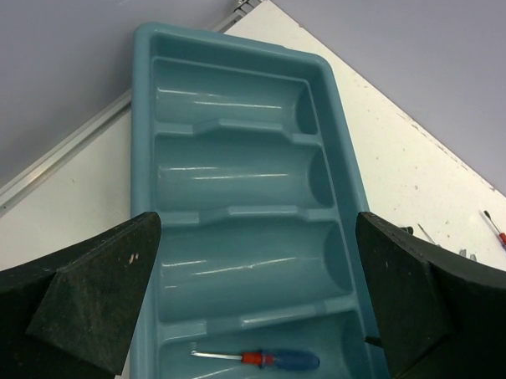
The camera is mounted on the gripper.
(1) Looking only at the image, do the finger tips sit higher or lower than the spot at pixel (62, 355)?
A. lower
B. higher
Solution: B
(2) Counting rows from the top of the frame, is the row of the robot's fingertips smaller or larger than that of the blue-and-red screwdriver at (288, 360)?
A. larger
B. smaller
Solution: B
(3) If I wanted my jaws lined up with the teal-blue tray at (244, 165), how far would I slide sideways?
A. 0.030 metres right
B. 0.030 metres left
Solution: B
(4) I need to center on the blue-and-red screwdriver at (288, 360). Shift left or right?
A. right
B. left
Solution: A
